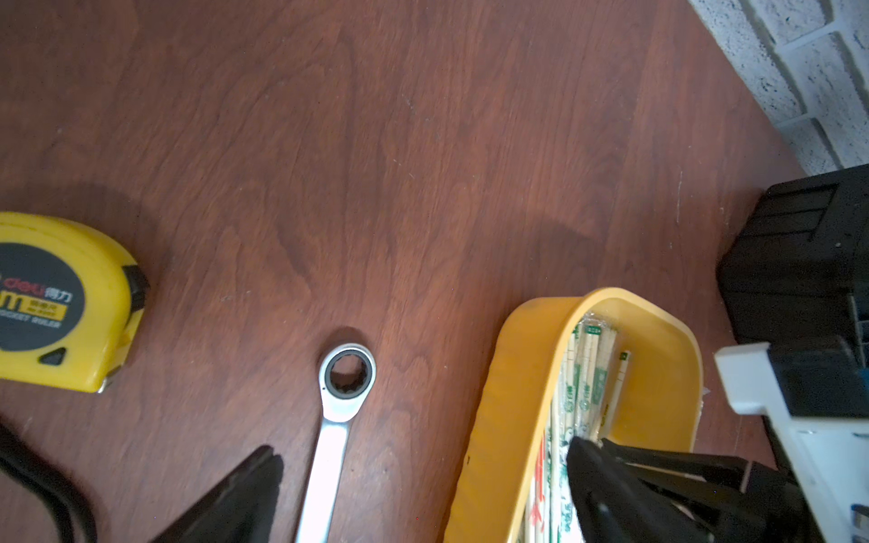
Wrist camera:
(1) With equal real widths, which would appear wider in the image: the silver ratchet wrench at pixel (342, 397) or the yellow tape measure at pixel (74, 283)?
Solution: the yellow tape measure
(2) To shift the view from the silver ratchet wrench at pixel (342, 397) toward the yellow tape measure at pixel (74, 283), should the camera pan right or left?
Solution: left
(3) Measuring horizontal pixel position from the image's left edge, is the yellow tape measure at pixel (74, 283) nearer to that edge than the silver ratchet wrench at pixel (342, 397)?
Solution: yes
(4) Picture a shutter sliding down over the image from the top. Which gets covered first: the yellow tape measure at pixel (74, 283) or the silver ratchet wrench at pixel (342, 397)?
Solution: the yellow tape measure
